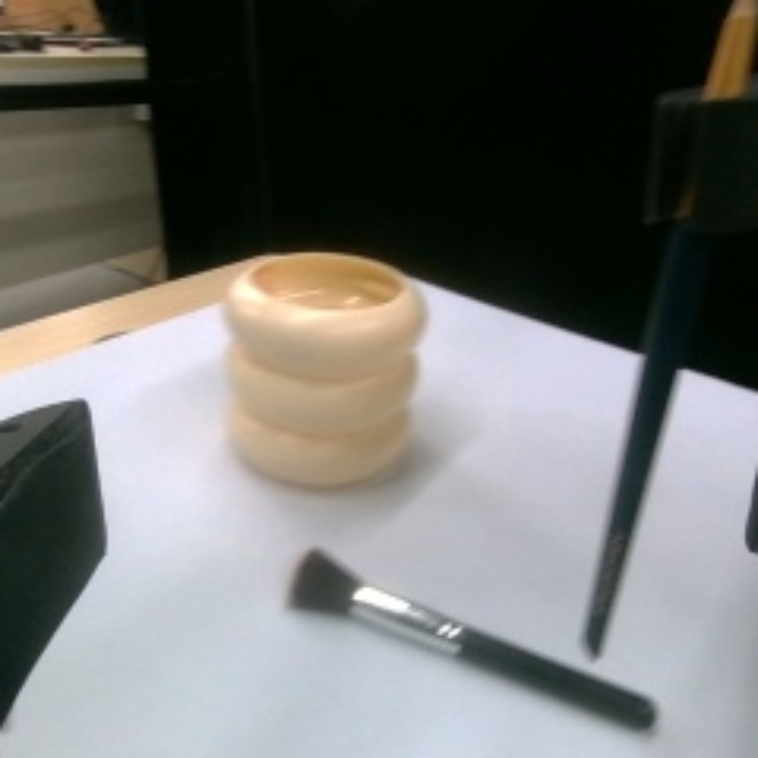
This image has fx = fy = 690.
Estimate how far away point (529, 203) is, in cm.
103.7
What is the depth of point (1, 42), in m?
1.53
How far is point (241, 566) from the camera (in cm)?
30.4
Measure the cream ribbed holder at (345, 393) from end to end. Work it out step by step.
Actual span ~ 12.8 cm
Edge pixels: (325, 254), (325, 484)
Span in the image = 484 - 254 = 230 px
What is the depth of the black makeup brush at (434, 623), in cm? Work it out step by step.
Actual span ~ 14.0 cm
Edge pixels: (298, 575), (647, 698)
Span in the image = sqrt((647 - 298)**2 + (698 - 575)**2) = 370 px
Depth = focal length * actual span / span in the image = 690 * 14.0 / 370 = 26.1 cm
